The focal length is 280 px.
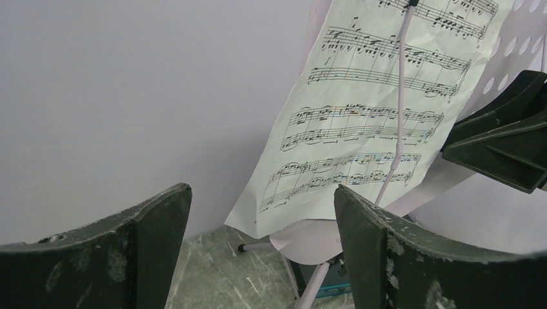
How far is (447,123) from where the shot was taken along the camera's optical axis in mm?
247

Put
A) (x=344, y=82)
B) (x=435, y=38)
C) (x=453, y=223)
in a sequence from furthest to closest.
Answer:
(x=453, y=223) > (x=435, y=38) > (x=344, y=82)

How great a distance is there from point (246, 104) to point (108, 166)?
29.2 cm

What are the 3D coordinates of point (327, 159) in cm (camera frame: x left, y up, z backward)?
(-3.9, -0.3, -20.1)

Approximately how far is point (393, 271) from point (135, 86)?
48.7cm

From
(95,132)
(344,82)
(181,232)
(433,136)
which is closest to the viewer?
(181,232)

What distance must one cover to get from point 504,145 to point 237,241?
0.626 meters

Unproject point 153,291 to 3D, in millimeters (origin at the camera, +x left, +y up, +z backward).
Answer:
(44, -51, -103)

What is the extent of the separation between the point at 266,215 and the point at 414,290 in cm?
13.2

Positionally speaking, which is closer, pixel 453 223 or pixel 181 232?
pixel 181 232

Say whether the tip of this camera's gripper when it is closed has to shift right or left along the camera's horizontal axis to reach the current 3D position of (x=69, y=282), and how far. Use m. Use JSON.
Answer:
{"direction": "left", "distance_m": 0.039}

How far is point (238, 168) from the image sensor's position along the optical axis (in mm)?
688

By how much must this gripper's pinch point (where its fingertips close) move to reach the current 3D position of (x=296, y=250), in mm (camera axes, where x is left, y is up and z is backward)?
(-25, -59, -75)

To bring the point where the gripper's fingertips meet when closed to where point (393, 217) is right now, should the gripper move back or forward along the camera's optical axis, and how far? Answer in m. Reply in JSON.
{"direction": "back", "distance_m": 0.052}

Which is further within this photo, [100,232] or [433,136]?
[433,136]

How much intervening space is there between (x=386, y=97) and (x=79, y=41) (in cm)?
42.1

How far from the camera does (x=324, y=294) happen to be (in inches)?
25.61

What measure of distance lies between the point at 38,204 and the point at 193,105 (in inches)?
12.29

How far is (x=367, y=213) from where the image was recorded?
0.100 metres

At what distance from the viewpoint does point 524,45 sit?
312mm

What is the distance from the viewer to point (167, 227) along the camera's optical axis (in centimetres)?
11.6

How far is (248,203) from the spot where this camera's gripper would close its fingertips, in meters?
0.033

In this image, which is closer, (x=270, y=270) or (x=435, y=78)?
(x=435, y=78)

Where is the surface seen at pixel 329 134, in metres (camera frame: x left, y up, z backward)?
(-0.038, 0.014, -0.187)

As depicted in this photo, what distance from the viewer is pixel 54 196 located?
477 mm

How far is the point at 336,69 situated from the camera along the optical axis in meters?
0.156

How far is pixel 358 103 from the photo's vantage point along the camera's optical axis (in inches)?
7.42
